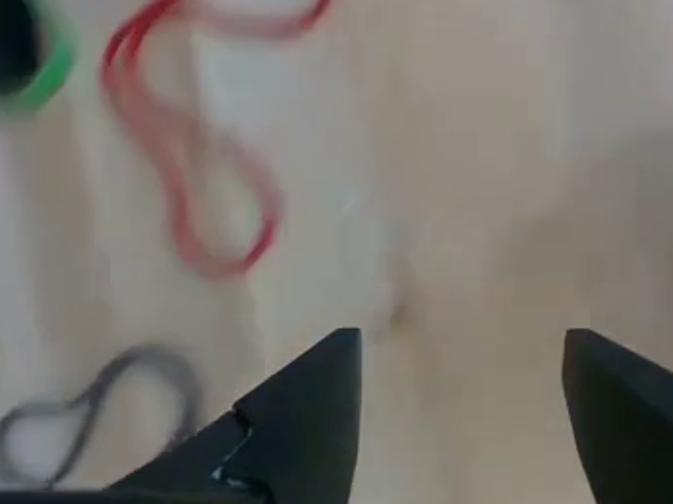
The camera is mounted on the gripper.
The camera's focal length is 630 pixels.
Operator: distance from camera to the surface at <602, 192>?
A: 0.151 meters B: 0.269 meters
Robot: A
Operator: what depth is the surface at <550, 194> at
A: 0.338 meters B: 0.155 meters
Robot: B
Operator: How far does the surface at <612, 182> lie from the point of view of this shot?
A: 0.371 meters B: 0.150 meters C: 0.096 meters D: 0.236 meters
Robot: B
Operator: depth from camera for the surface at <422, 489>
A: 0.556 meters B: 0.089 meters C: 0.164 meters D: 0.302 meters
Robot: C
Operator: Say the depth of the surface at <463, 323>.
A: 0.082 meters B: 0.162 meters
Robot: B
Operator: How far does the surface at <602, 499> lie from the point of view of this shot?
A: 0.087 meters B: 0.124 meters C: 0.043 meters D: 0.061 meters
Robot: A
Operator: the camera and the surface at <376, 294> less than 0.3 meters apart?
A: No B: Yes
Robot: B
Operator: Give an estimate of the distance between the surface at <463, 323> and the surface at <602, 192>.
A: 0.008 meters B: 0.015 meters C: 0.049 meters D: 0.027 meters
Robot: C
